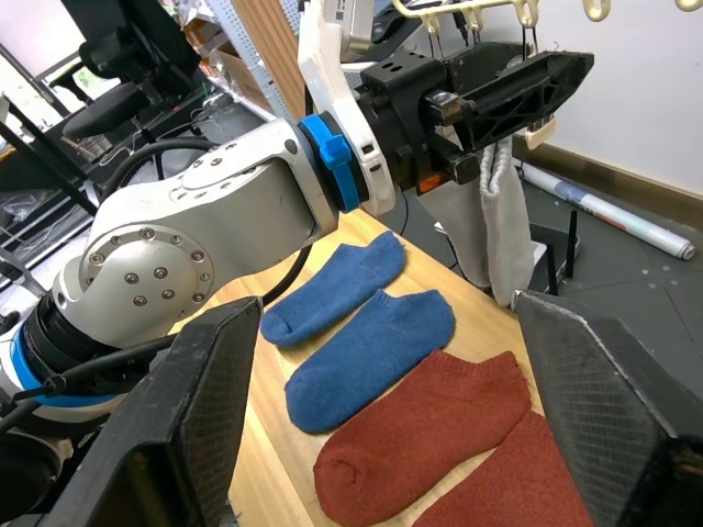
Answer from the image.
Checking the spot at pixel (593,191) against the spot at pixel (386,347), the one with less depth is the spot at pixel (386,347).
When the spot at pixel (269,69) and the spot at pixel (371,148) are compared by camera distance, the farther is the spot at pixel (269,69).
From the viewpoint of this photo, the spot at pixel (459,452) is 12.3in away.
